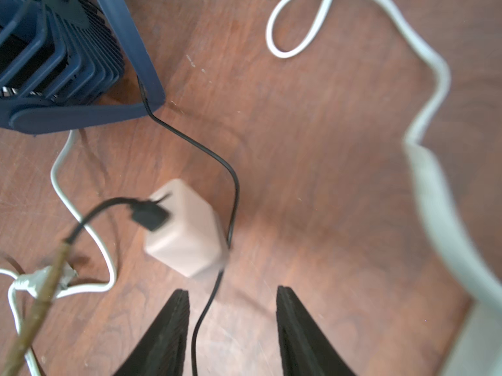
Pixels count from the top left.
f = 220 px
Would the hand remain short of the spot located at <18, 54> following a 30 mm forward move along its axis?
yep
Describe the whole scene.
A dark blue slatted object sits in the upper left corner, with a pale, boxy object and several black and white cords nearby on a reddish-brown surface. A blurry white cord runs down the right side. Two dark gripper fingers reach in from the bottom edge.
Give me the fingertip distance to the pink adapter located at <184, 229>. Give it in mm. Leave out the unit.
40
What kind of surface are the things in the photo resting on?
They are on a reddish-brown surface that looks like wood.
In the photo, does the spot located at <18, 54> appear to the left of the hand?
yep
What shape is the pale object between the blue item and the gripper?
Boxy, with rounded edges
